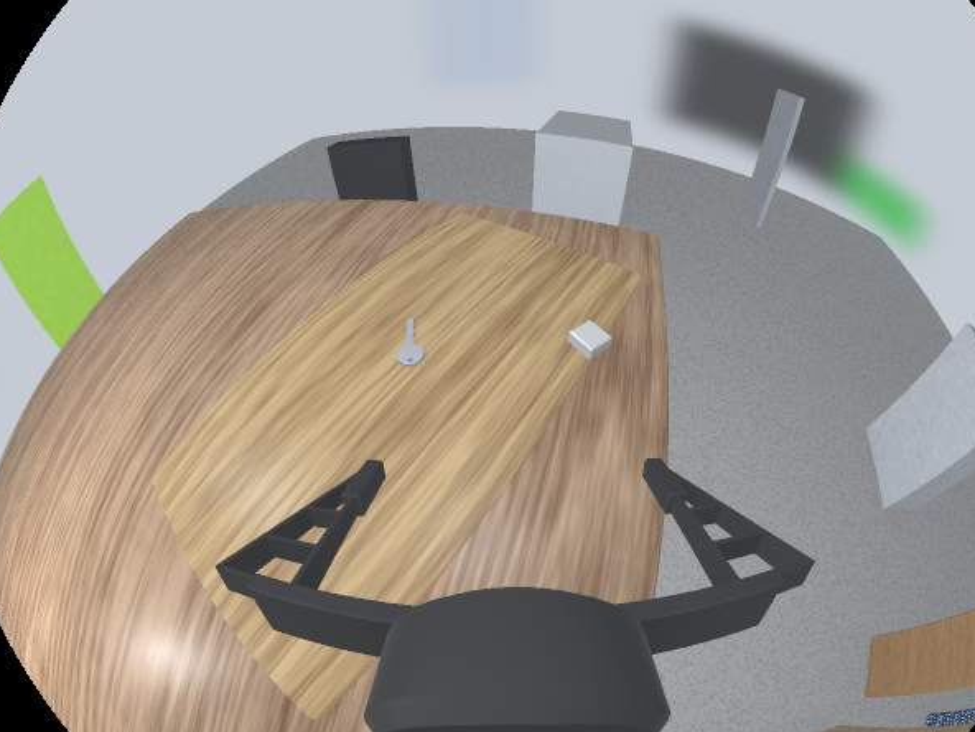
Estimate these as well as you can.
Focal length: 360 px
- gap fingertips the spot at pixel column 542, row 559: 9.4 cm
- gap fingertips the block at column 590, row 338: 17.6 cm
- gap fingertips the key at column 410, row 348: 18.7 cm
